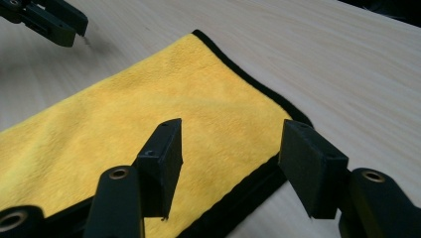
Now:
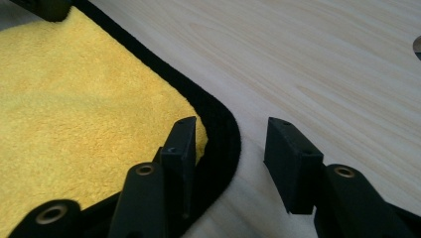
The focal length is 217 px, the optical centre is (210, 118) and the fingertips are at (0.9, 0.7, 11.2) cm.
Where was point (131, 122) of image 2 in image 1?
[248, 117]
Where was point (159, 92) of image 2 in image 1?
[261, 101]
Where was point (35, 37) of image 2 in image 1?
[169, 56]
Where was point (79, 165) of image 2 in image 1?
[222, 139]
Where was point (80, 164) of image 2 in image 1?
[222, 138]
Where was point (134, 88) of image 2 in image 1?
[244, 98]
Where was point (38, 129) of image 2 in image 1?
[191, 117]
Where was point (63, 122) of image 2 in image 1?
[206, 114]
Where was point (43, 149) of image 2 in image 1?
[196, 129]
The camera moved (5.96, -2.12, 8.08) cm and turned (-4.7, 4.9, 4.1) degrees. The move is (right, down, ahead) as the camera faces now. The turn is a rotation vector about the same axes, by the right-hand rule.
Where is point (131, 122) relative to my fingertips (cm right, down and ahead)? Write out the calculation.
Match in image 1: (248, 117)
Lens distortion: small
Without the rotation = (248, 117) rotated by (4.7, -4.9, -4.1) degrees = (228, 97)
Parallax in x = 228 − 131 = 97 px
Pixels from centre = 228 − 210 = 18 px
Depth = (focal length × move right − pixels from centre × move ahead) ÷ parallax = (217 × 5.96 − 18 × 8.08) ÷ 97 = (1293.32 − 145.44) ÷ 97 = 1147.88 ÷ 97 = 11.8 cm
Right of the camera = (x − centre x) × depth ÷ focal length = (131 − 210) × 11.8 ÷ 217 = -4.3 cm
Down from the camera = (y − centre y) × depth ÷ focal length = (122 − 118) × 11.8 ÷ 217 = 0.2 cm
Offset = (right, down, depth) − fingertips = (-4.3, 0.2, 11.8) − (0.9, 0.7, 11.2) = (-5.2, -0.5, 0.6) cm
Between the fingers? no
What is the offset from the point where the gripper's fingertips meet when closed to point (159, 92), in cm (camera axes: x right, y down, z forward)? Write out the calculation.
Match in image 1: (261, 101)
Lens distortion: small
Without the rotation = (261, 101) rotated by (4.7, -4.9, -4.1) degrees = (240, 80)
Parallax in x = 240 − 159 = 81 px
Pixels from centre = 240 − 210 = 30 px
Depth = (focal length × move right − pixels from centre × move ahead) ÷ parallax = (217 × 5.96 − 30 × 8.08) ÷ 81 = (1293.32 − 242.4) ÷ 81 = 1050.92 ÷ 81 = 13.0 cm
Right of the camera = (x − centre x) × depth ÷ focal length = (159 − 210) × 13.0 ÷ 217 = -3.1 cm
Down from the camera = (y − centre y) × depth ÷ focal length = (92 − 118) × 13.0 ÷ 217 = -1.6 cm
Offset = (right, down, depth) − fingertips = (-3.1, -1.6, 13.0) − (0.9, 0.7, 11.2) = (-4.0, -2.3, 1.8) cm
Between the fingers? no
